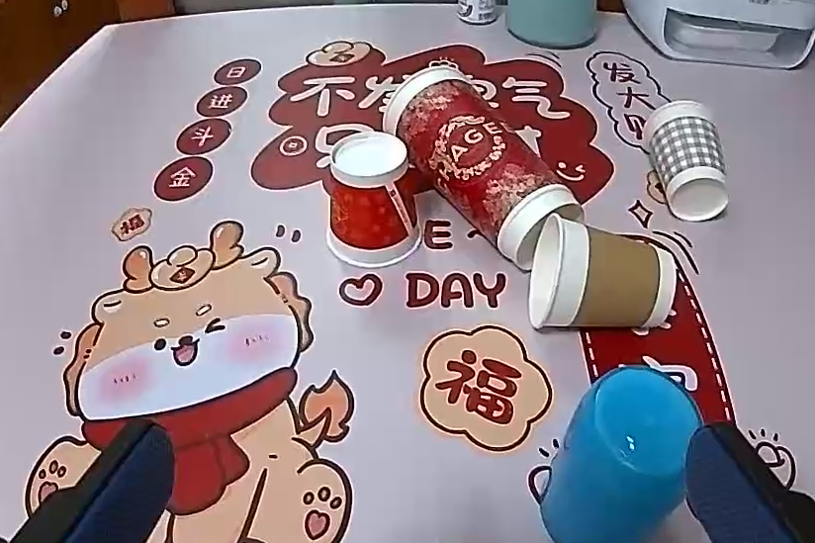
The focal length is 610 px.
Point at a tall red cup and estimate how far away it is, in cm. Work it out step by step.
Pixel: (467, 151)
Edges: (443, 195), (513, 131)
Size in pixels = √((513 − 443)² + (195 − 131)²) = 95 px
Real size ≈ 7.0 cm
Depth = focal length × real size ÷ size in pixels = 610 × 7.0 ÷ 95 = 44.9 cm
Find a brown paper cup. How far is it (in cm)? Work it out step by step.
Pixel: (588, 276)
Edges: (602, 230), (602, 326)
Size in pixels = 326 − 230 = 96 px
Real size ≈ 6.1 cm
Depth = focal length × real size ÷ size in pixels = 610 × 6.1 ÷ 96 = 38.8 cm
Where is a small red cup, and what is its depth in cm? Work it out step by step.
Pixel: (374, 227)
Edges: (374, 132), (374, 267)
Size in pixels = 267 − 132 = 135 px
Real size ≈ 9.8 cm
Depth = focal length × real size ÷ size in pixels = 610 × 9.8 ÷ 135 = 44.3 cm
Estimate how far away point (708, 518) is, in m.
0.100
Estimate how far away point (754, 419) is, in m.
0.346
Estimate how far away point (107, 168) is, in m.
0.539
